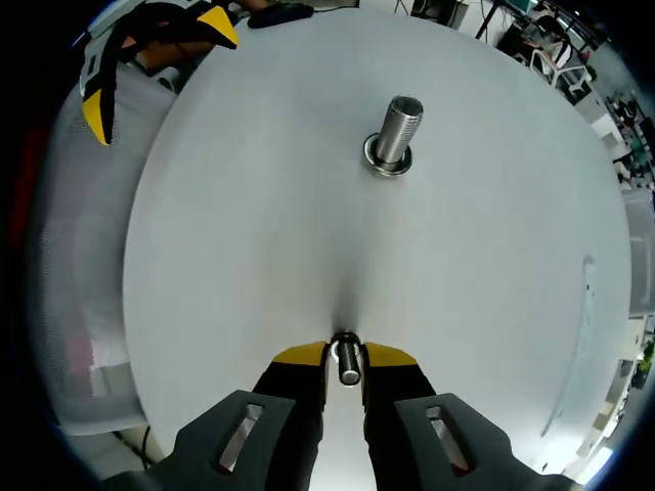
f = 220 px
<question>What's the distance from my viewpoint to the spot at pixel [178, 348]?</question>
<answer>about 0.138 m</answer>
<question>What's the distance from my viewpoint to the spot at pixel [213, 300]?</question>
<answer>about 0.144 m</answer>
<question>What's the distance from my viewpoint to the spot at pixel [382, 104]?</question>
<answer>about 0.166 m</answer>
